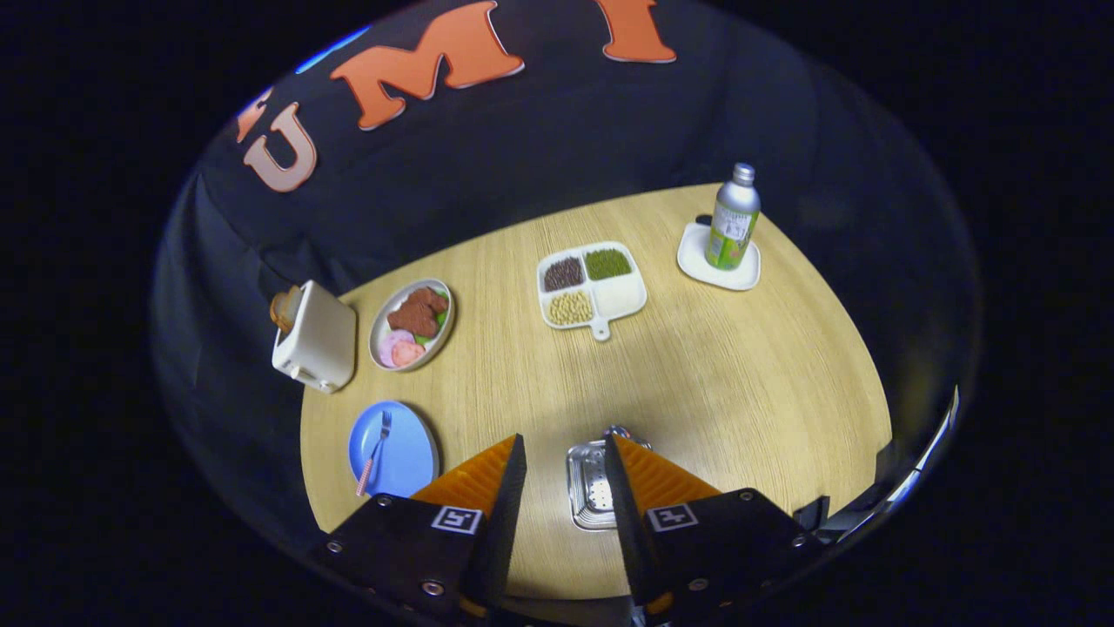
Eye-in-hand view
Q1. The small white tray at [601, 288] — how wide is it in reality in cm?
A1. ~15.4 centimeters

